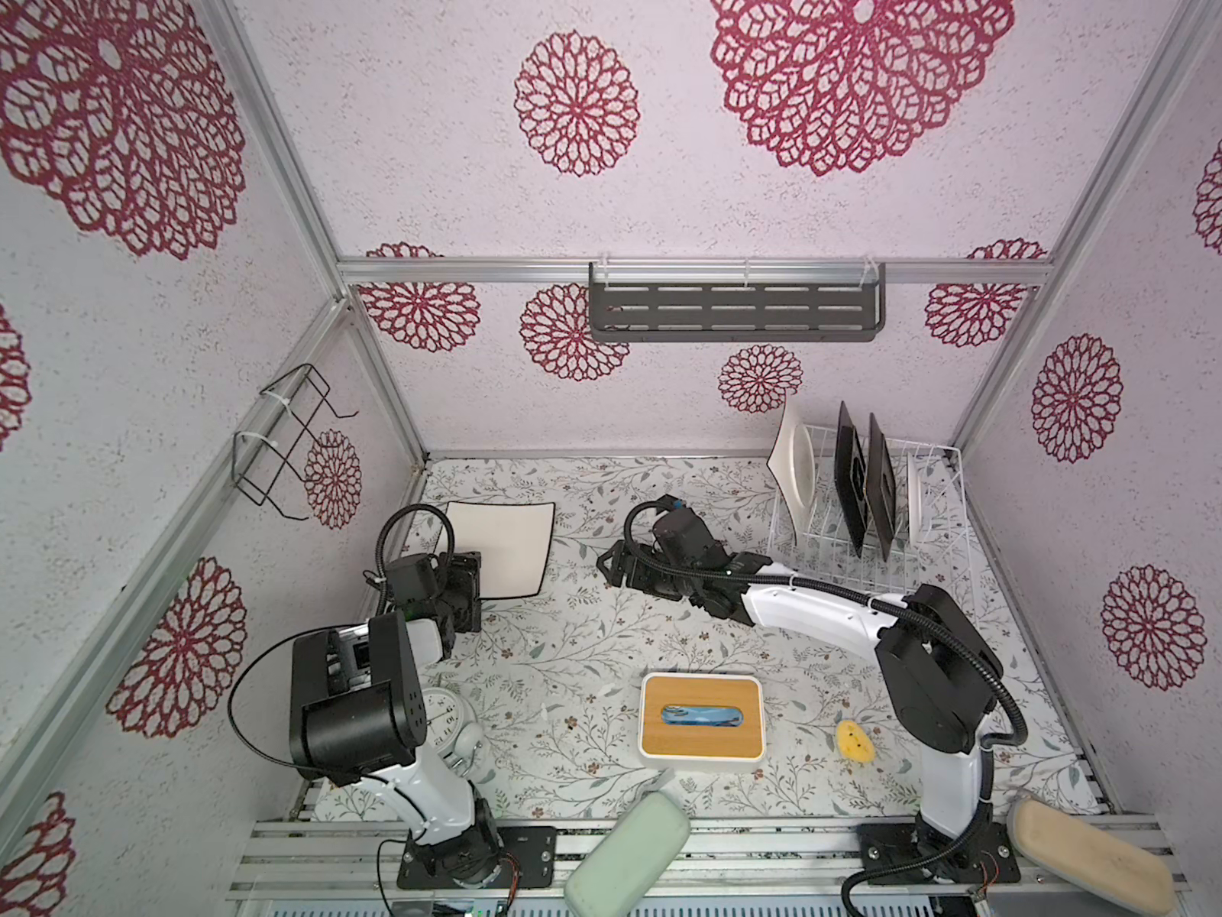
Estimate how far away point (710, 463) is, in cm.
122.8
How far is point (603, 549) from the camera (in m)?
1.077
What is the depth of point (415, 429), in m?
1.215
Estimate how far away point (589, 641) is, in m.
0.964
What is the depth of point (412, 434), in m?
1.205
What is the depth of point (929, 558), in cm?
106.8
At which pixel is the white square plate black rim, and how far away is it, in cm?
(791, 460), 97.3 cm
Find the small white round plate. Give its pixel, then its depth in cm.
(915, 487), 99.8 cm
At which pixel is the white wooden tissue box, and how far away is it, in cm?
(703, 717), 85.8 cm
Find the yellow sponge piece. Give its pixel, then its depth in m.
(850, 736), 0.839 m
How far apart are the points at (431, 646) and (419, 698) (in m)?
0.192
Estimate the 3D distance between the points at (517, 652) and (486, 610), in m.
0.105
